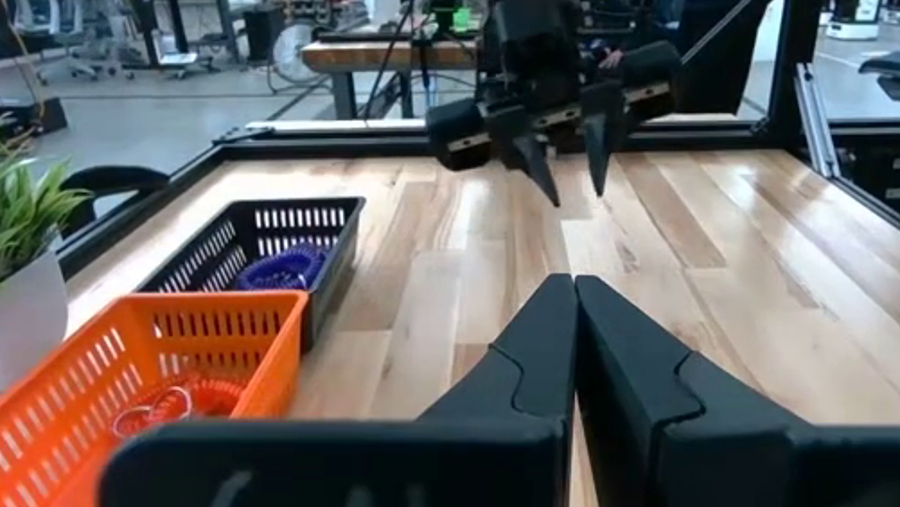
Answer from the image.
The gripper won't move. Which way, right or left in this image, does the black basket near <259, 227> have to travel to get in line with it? right
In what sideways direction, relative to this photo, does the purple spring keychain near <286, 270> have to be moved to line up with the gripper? right
